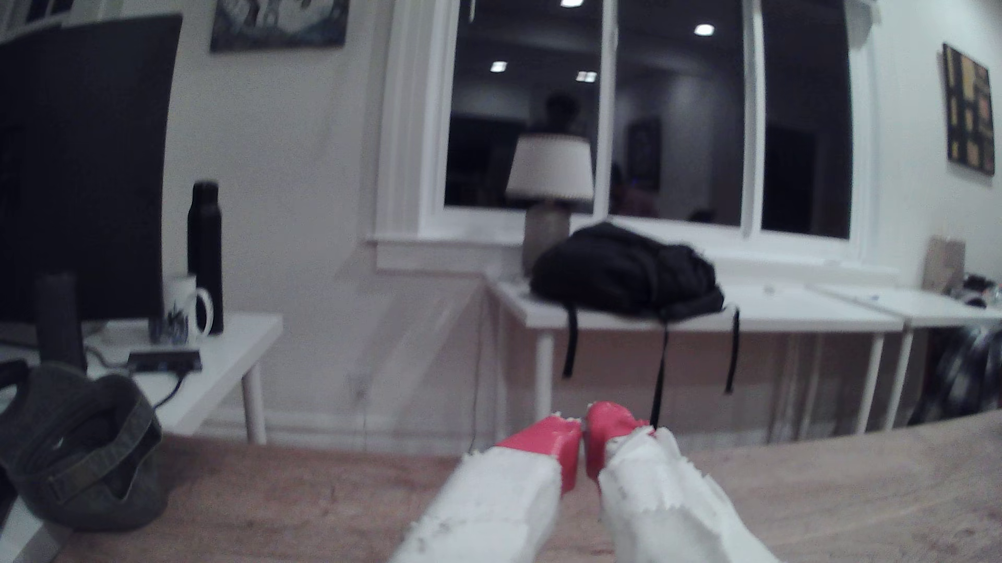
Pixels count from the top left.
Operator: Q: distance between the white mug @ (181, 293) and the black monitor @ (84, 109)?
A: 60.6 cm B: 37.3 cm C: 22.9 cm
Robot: B
